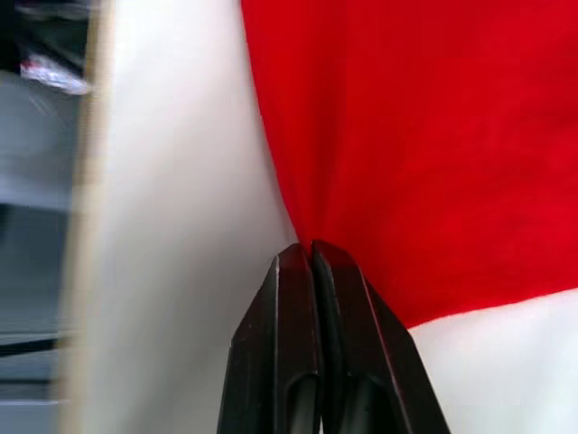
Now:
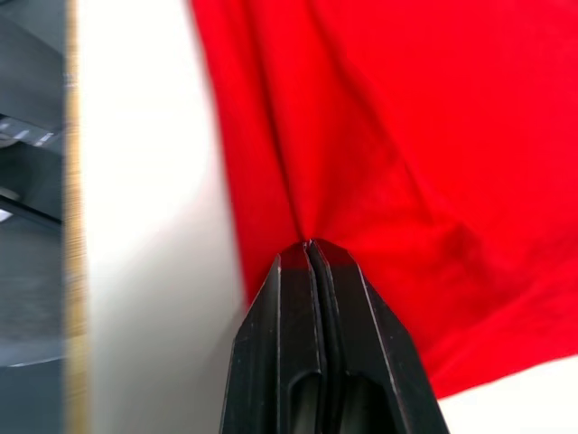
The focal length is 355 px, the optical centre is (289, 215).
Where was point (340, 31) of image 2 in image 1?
out of view
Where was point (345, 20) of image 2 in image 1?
out of view
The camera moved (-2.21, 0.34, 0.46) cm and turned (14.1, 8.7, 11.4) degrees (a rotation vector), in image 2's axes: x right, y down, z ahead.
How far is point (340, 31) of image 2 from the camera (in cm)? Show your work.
Match in image 1: out of view, so can't triangulate
Depth by eye ~ 11.7 cm
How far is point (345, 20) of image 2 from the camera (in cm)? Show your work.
Match in image 1: out of view, so can't triangulate
Depth by eye ~ 11.8 cm
